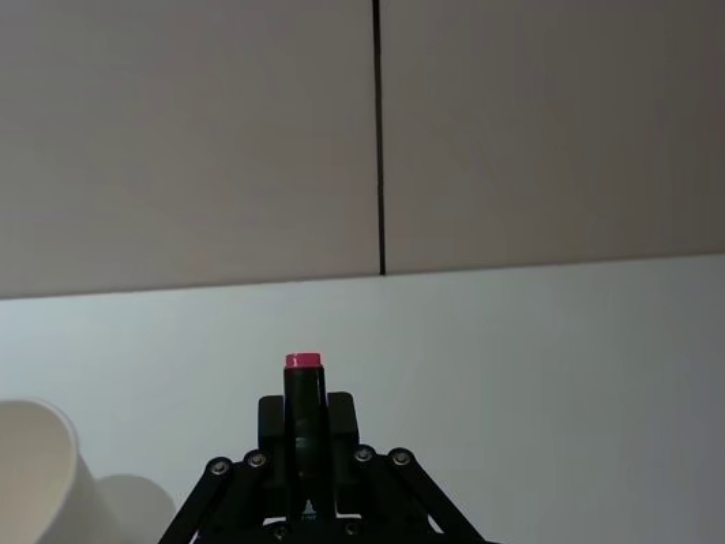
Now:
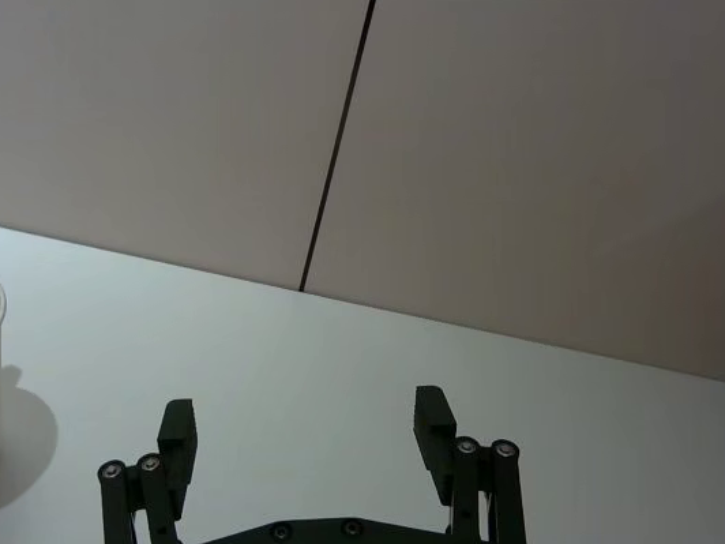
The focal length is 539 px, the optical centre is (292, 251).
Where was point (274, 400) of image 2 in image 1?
[386, 421]
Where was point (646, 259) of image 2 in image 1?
out of view
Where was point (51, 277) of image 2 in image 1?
[115, 339]
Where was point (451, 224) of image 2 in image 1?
[541, 157]
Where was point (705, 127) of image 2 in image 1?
out of view
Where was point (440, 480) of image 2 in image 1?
on the gripper
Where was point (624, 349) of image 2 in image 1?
out of view
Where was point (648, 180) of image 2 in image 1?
out of view
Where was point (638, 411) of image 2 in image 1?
out of view
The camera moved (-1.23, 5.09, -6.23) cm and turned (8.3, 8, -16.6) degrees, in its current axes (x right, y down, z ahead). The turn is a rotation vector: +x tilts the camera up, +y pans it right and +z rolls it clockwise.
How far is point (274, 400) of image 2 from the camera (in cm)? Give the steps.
Match in image 1: (386, 421)
Lens distortion: small
With the camera's turn undone = (386, 421) rotated by (-8.3, -8, 16.6) degrees = (247, 519)
Shift in y = 519 - 400 = 119 px
Pixels from centre = 519 - 251 = 268 px
Depth = (focal length · move down - pixels from centre · move ahead) / shift = (539 · 5.09 - 268 · (-6.23)) / 119 = (2743.51 - (-1669.64)) / 119 = 4413.15 / 119 = 37.1 cm
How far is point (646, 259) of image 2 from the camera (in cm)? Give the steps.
Match in image 1: out of view, so can't triangulate
Depth ≈ 40.0 cm
